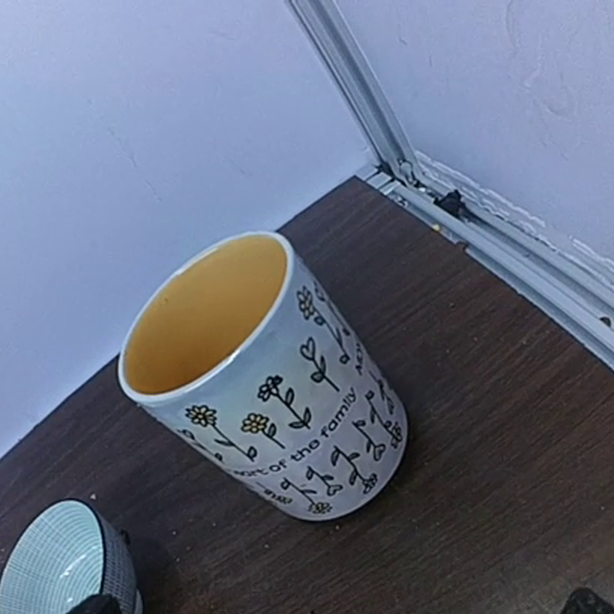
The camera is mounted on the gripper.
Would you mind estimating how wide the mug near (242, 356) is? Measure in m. Approximately 0.08 m.
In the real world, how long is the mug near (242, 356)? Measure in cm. I'd guess 14 cm.
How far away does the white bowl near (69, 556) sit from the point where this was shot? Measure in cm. Roughly 28 cm from the viewpoint.
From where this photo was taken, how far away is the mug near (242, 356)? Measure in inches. Roughly 7 in.
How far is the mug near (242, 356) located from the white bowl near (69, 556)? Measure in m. The distance is about 0.22 m.
